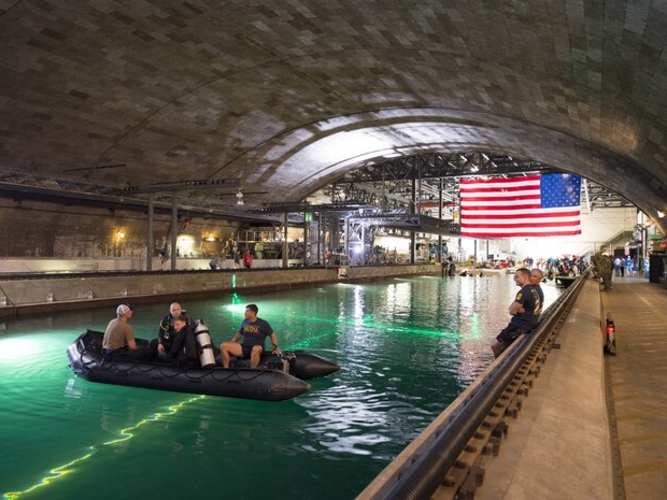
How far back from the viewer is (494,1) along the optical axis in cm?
1117

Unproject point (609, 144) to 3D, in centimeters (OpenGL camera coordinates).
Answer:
(954, 365, -1842)

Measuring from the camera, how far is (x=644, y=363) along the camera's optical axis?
9.27m

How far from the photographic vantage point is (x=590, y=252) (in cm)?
7063

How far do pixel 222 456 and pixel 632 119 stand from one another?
13.6 m

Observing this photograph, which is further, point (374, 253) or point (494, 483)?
point (374, 253)

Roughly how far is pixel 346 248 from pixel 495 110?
21.5m

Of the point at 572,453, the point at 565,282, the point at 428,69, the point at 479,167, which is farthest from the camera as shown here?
the point at 479,167

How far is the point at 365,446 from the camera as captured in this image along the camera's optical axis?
6.31m

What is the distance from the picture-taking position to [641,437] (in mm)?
5736

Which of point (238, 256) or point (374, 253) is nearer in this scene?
point (238, 256)

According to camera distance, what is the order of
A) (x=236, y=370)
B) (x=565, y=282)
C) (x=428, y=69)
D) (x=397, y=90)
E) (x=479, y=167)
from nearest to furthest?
(x=236, y=370), (x=428, y=69), (x=397, y=90), (x=565, y=282), (x=479, y=167)

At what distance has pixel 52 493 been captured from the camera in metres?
5.07

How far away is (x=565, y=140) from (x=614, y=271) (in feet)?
103

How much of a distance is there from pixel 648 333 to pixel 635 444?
799cm

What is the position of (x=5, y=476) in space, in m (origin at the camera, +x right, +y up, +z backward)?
(-3.45, -2.39, -5.43)

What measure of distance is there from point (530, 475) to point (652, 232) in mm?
38212

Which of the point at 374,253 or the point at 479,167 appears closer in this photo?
the point at 479,167

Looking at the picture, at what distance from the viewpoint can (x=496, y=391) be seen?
172 inches

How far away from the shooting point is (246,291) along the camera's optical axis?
1047 inches

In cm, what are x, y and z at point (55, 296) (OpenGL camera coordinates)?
(-935, -155, -1740)

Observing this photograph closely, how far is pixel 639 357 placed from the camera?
9835mm

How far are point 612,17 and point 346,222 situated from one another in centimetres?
3199
